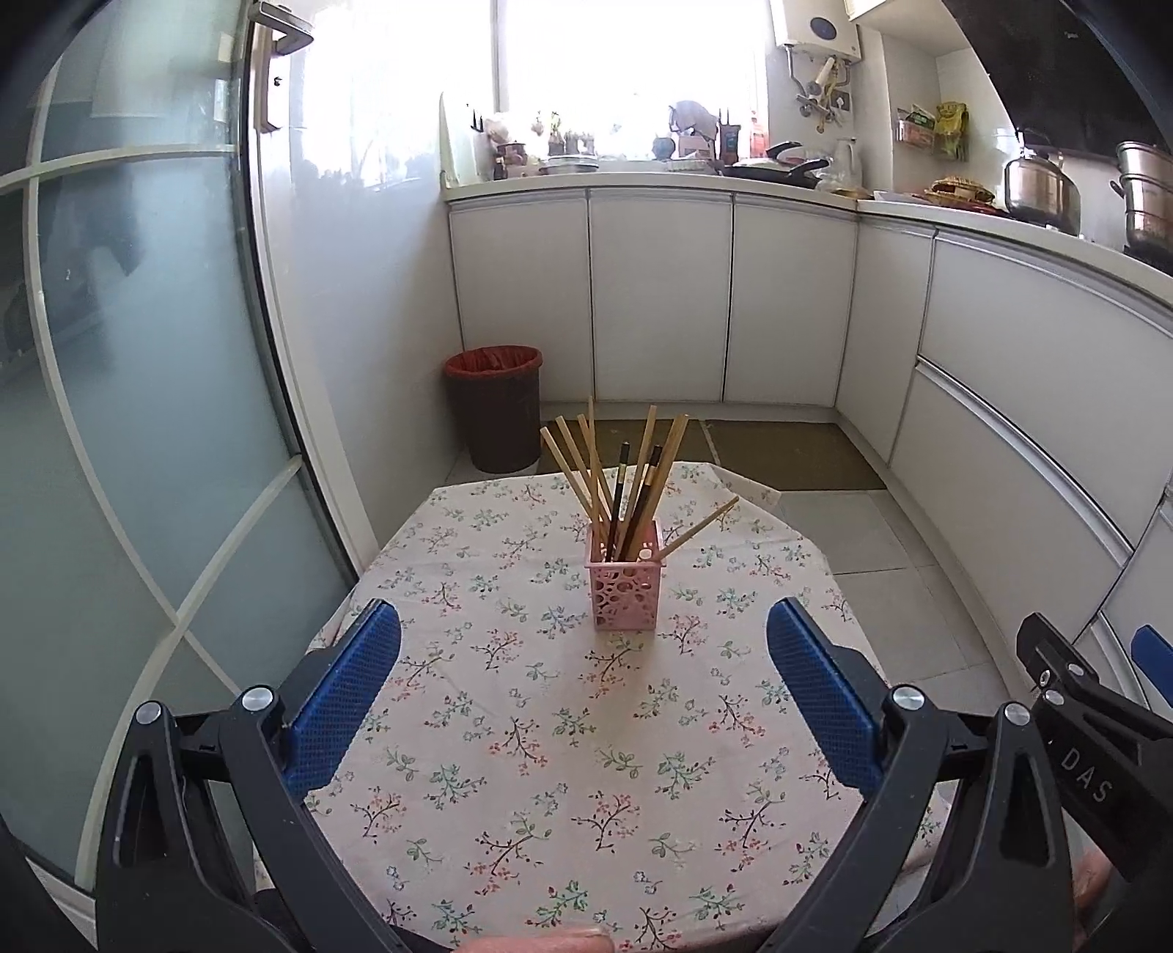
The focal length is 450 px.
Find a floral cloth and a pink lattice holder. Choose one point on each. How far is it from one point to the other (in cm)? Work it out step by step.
Floral cloth: pixel (535, 772), depth ≈ 33.8 cm
Pink lattice holder: pixel (624, 590), depth ≈ 44.2 cm
Gap across the image ≈ 17.0 cm
Depth gap = 44.2 − 33.8 = 10.4 cm
Straight-line distance = √(gap across the image² + depth gap²) = √(17.0² + 10.4²) = 19.9 cm
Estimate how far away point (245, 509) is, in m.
0.363
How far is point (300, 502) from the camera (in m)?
0.459
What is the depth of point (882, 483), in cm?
111.8
